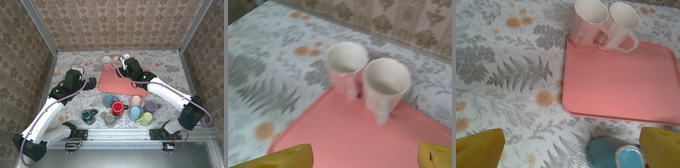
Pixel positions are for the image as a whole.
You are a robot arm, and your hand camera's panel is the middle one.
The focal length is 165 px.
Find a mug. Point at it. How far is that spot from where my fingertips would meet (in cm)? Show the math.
Where the fingertips would meet: pixel (365, 150), depth ≈ 9.3 cm
Mug: pixel (386, 82), depth ≈ 32.7 cm
Ahead = object depth - fingertip depth = 32.7 - 9.3 = 23.4 cm
Right of the fingertips ≈ 4.4 cm
Down from the fingertips ≈ -4.7 cm
Distance = √(ahead² + right² + down²) = √(23.4² + 4.4² + (-4.7)²) = 24.3 cm
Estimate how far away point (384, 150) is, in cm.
32.7
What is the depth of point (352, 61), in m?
0.339
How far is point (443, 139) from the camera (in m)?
0.344
